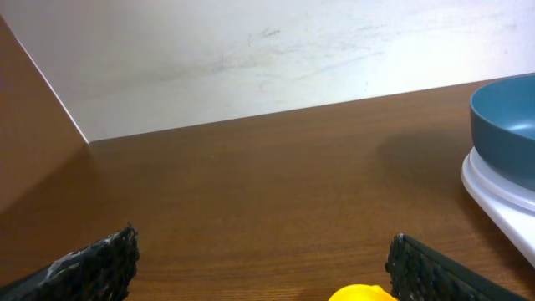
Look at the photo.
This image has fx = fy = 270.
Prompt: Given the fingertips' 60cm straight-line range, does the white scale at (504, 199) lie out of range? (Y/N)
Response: N.

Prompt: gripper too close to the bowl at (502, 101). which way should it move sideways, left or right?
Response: Left.

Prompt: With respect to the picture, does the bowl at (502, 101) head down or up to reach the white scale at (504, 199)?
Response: Down.

